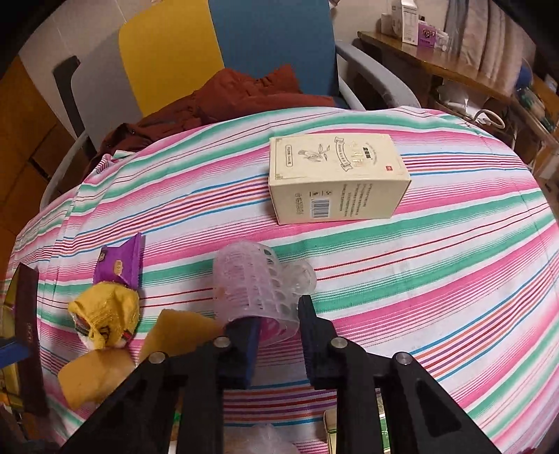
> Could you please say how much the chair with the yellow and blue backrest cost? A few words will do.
Can't tell from the photo.
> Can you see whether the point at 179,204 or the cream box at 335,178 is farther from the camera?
point at 179,204
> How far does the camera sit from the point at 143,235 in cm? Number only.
19.3
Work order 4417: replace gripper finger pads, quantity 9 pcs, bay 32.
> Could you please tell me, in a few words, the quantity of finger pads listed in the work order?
9 pcs
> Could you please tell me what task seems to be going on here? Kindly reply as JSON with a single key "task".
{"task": "picking up or placing a translucent pink plastic object with a gripper at a table"}
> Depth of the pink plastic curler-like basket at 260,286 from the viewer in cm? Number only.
10.9
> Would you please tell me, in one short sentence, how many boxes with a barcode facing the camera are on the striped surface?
There is one box with a barcode facing the camera.
